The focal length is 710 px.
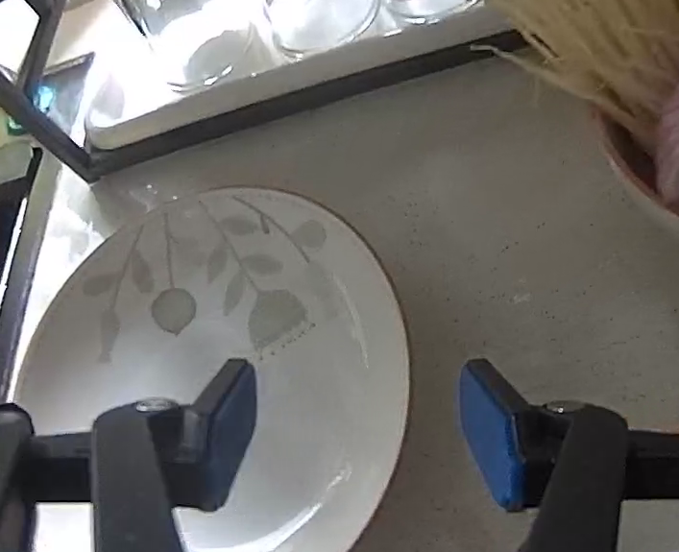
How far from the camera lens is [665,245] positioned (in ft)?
0.850

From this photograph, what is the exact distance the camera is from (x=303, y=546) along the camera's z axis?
0.242 metres

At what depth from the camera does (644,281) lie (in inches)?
10.07

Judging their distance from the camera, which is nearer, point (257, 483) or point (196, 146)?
point (257, 483)

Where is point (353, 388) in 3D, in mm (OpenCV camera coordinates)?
(6, 44, 275)

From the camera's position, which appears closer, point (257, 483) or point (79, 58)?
point (257, 483)

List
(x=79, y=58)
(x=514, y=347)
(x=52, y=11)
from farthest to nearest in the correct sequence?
(x=79, y=58) → (x=52, y=11) → (x=514, y=347)

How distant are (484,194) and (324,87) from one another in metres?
0.103

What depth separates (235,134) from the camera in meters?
0.370

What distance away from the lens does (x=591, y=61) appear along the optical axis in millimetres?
211

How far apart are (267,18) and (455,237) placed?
0.580 ft

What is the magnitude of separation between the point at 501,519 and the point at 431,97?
0.646 feet

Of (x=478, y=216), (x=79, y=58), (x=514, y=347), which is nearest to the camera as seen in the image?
(x=514, y=347)

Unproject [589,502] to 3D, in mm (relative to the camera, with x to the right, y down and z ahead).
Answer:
(26, 25, 71)

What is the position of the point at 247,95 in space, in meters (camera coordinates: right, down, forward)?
(-0.047, -0.092, 0.355)

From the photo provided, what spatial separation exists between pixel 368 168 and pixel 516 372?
0.121 m

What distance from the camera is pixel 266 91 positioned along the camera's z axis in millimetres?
352

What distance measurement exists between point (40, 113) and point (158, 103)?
6.9 centimetres

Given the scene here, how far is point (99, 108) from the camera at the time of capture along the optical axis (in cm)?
39.7

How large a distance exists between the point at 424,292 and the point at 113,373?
14.7cm

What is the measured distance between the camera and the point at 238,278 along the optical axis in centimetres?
31.5

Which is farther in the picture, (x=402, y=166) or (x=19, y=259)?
(x=19, y=259)

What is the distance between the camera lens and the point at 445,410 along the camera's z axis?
0.870 feet
